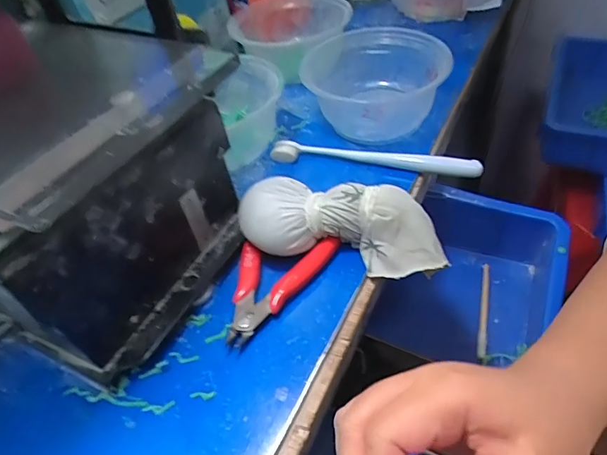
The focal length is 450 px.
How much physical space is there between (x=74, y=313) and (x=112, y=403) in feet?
0.22

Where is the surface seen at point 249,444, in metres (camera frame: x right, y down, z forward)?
(-0.029, 0.119, 0.248)

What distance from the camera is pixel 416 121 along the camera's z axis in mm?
404

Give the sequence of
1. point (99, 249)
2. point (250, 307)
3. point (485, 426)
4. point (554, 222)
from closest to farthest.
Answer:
point (485, 426) < point (99, 249) < point (250, 307) < point (554, 222)

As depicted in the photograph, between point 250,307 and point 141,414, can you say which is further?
point 250,307

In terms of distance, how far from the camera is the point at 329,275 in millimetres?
318

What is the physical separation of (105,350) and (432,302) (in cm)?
28.9

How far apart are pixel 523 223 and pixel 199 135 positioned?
31.5 cm

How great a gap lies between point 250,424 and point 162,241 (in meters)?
0.12

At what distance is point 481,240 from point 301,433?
0.984 ft

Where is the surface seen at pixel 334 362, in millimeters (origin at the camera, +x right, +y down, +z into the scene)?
(20, 84, 277)

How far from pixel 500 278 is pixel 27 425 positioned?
415mm

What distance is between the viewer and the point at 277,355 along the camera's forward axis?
0.928 ft

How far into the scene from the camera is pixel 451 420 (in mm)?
175

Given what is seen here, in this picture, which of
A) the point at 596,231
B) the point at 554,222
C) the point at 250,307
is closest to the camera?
the point at 250,307

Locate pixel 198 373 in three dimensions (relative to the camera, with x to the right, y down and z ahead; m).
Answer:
(-0.064, 0.090, 0.282)

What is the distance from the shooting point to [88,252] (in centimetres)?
24.0

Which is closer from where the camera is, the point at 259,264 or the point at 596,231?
the point at 259,264

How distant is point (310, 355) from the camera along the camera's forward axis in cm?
27.9

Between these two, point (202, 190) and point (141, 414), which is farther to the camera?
point (202, 190)

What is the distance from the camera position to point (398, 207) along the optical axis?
303mm

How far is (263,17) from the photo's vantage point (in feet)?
1.70

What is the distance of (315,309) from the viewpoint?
30.0cm
